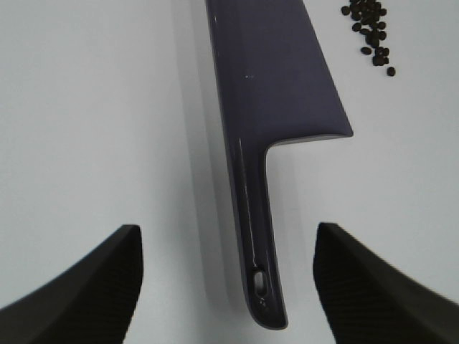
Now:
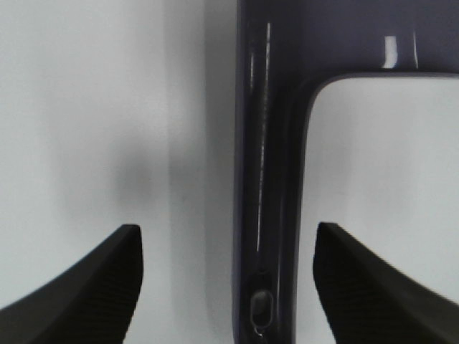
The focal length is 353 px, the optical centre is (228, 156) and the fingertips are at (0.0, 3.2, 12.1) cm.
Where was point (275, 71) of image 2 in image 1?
[244, 145]
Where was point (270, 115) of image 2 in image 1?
[246, 168]
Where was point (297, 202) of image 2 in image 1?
[270, 218]
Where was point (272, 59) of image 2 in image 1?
[242, 139]
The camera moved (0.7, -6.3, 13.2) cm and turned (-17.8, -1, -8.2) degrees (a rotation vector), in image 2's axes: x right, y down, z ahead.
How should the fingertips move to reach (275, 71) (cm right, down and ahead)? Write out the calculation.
In image 1: (244, 145)
Lens distortion: small
With the camera's turn undone = (244, 145) rotated by (17.8, 1, 8.2) degrees = (261, 34)
Disparity in y = 34 - 71 = -37 px
Pixels from centre = 34 - 156 = -122 px
Depth = (focal length · move down - pixels from centre · move ahead) / disparity = (353 · (-6.3) - (-122) · 13.2) / (-37) = (-2223.9 - (-1610.4)) / (-37) = -613.5 / (-37) = 16.6 cm
Right of the camera = (x - centre x) · depth / focal length = (275 - 228) · 16.6 / 353 = 2.2 cm
Down from the camera = (y - centre y) · depth / focal length = (71 - 156) · 16.6 / 353 = -4.0 cm
Offset = (right, down, depth) - fingertips = (2.2, -4.0, 16.6) - (0.0, 3.2, 12.1) = (2.2, -7.2, 4.5) cm
Would the fingertips close on that exact spot? no
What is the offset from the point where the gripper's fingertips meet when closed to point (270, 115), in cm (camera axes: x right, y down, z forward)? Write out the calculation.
In image 1: (246, 168)
Lens distortion: small
With the camera's turn undone = (246, 168) rotated by (17.8, 1, 8.2) degrees = (259, 59)
Disparity in y = 59 - 115 = -56 px
Pixels from centre = 59 - 156 = -97 px
Depth = (focal length · move down - pixels from centre · move ahead) / disparity = (353 · (-6.3) - (-97) · 13.2) / (-56) = (-2223.9 - (-1280.4)) / (-56) = -943.5 / (-56) = 16.8 cm
Right of the camera = (x - centre x) · depth / focal length = (270 - 228) · 16.8 / 353 = 2.0 cm
Down from the camera = (y - centre y) · depth / focal length = (115 - 156) · 16.8 / 353 = -2.0 cm
Offset = (right, down, depth) - fingertips = (2.0, -2.0, 16.8) - (0.0, 3.2, 12.1) = (2.0, -5.2, 4.7) cm
Would the fingertips close on that exact spot? no
